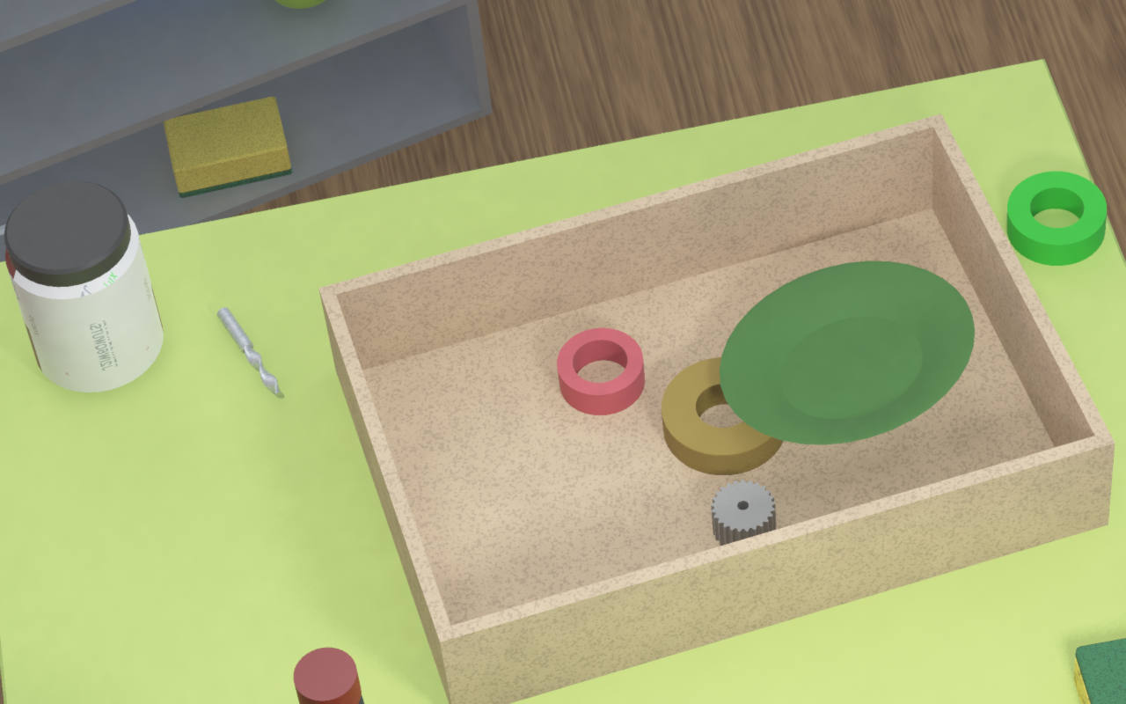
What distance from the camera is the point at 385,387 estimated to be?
196.9 cm

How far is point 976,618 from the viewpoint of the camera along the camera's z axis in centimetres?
183.8

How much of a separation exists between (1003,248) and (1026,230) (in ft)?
0.281

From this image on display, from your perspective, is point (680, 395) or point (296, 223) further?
point (296, 223)

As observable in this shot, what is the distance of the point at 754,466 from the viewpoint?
190.9 centimetres

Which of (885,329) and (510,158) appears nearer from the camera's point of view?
(885,329)

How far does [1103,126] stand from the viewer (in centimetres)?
304.2

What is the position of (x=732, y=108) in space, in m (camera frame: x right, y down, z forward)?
(0.156, -0.224, 3.091)

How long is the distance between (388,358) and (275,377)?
67 millimetres

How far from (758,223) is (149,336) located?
1.199ft

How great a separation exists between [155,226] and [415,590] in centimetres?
126.1

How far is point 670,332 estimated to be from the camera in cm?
197.9

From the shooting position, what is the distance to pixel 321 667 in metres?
1.571

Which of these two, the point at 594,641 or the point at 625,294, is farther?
the point at 625,294

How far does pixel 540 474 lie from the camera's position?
192.0 centimetres

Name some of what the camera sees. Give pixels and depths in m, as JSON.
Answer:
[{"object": "jar", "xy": [83, 286], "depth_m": 1.914}]

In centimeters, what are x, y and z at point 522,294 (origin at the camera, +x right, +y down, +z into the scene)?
(-2.4, -3.4, 197.0)

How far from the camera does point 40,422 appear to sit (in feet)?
6.483
